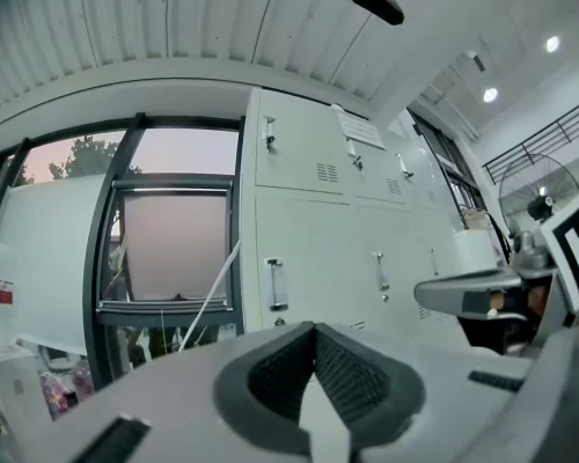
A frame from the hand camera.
Q1. Where in the image do you see any lockers, and how far from the camera (in m)?
A1. x=307, y=242, 0.403 metres

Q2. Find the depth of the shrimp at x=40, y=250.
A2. I'd need a view that shows the shrimp, and this one doesn't.

Q3. Give me the depth of the spot at x=422, y=223.
A3. About 0.559 metres from the camera.

